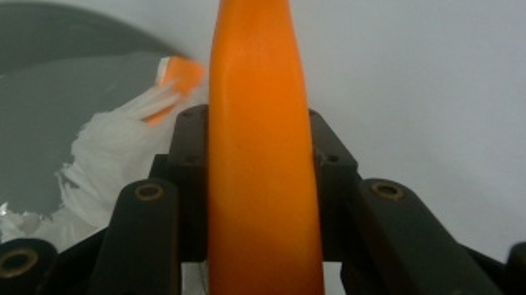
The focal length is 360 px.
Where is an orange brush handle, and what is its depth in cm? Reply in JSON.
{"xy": [266, 279], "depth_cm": 6.9}
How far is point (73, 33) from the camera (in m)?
0.188
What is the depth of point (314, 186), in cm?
7.8
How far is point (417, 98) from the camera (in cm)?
15.0
